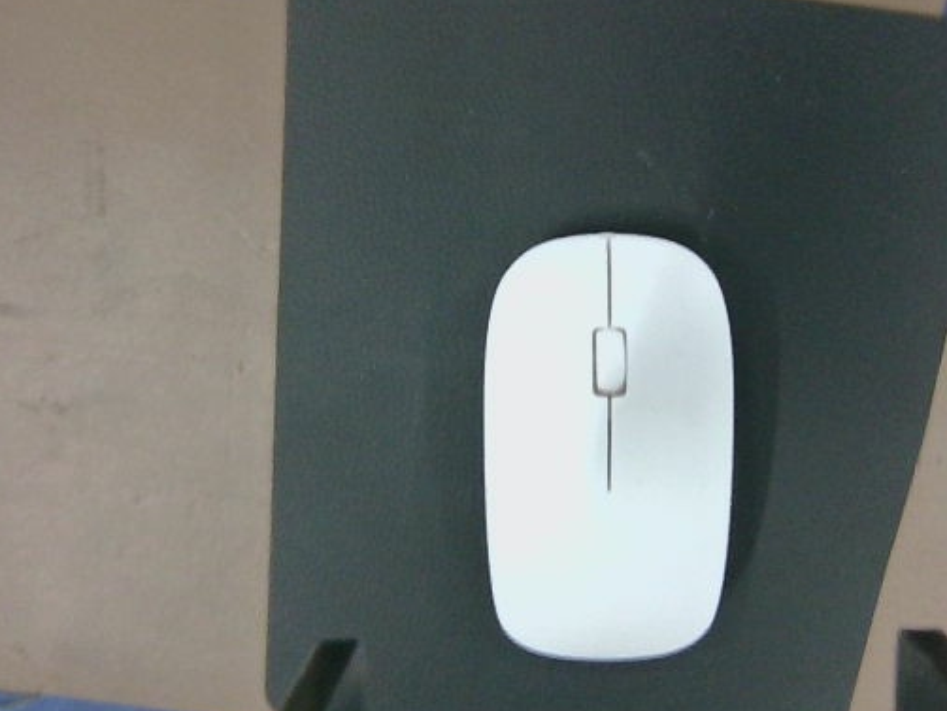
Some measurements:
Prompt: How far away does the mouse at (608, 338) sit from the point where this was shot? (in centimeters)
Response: I'd estimate 19.6 cm.

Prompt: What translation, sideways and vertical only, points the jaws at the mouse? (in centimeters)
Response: The move is 0.1 cm to the left and 5.4 cm up.

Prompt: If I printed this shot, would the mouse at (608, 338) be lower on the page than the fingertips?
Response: No.

